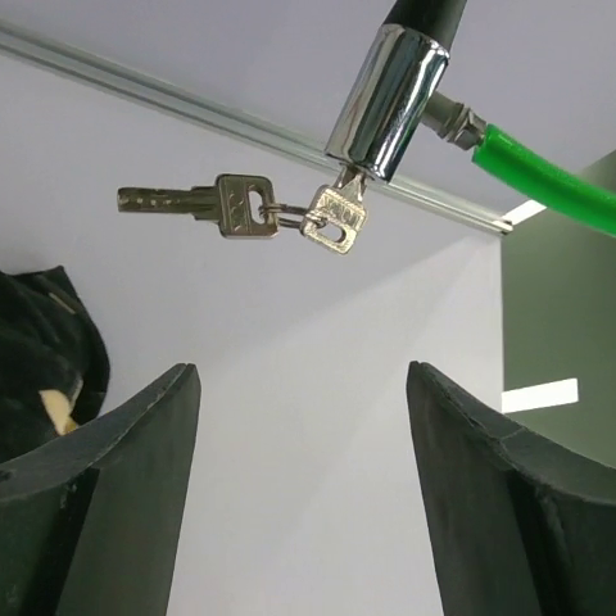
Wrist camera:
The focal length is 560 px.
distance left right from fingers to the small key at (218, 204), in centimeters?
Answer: left 2.2 centimeters
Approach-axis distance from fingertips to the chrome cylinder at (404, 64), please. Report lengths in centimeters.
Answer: around 5.7 centimeters
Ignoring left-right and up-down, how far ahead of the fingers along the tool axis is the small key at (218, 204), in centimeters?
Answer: around 3.2 centimeters
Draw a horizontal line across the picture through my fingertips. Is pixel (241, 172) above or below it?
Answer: above
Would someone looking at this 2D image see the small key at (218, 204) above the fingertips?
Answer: yes
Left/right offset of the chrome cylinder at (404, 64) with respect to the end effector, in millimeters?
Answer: right 26 millimeters
